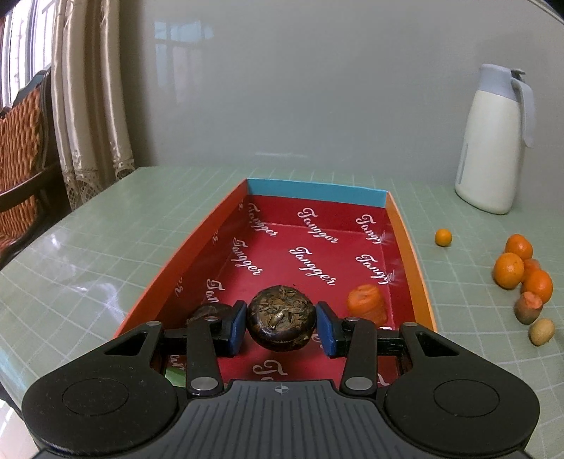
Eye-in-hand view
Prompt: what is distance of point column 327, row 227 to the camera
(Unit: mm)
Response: It's about 311mm away.

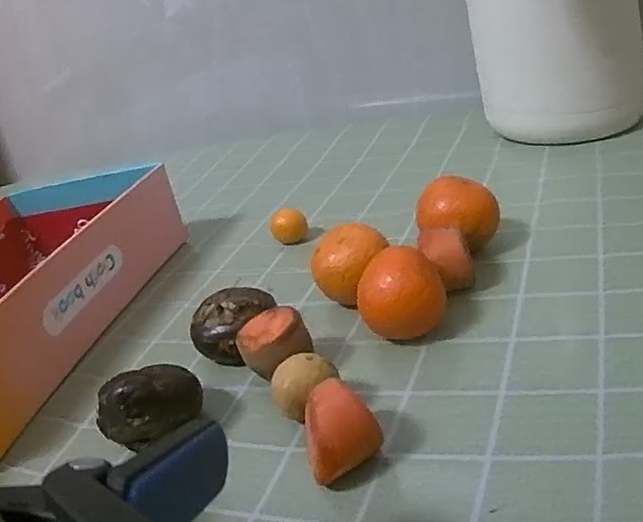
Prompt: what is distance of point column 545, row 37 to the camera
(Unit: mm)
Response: It's about 405mm away.

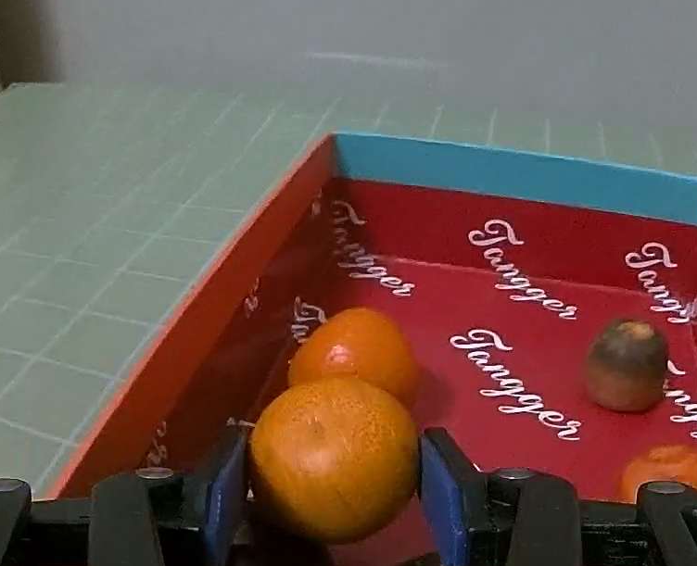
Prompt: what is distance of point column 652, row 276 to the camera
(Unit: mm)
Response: It's about 282mm away.

